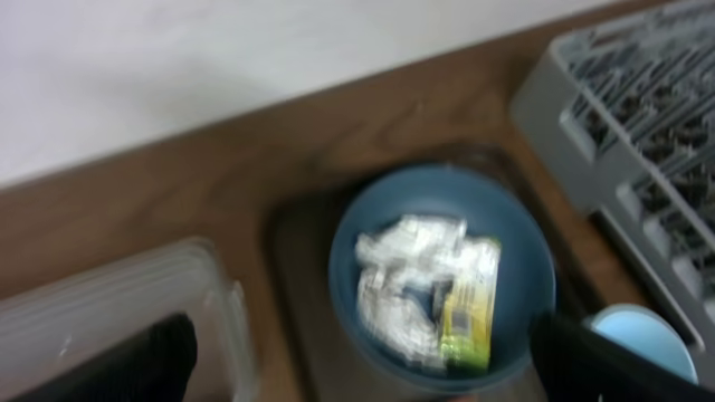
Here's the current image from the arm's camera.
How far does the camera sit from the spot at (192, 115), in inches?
16.4 inches

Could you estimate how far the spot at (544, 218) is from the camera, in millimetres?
399 millimetres

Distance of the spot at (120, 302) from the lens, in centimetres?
34.3 centimetres

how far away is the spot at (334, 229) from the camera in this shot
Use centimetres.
38.5 centimetres

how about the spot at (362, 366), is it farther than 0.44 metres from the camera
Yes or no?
no

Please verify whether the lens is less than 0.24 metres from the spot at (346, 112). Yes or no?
no

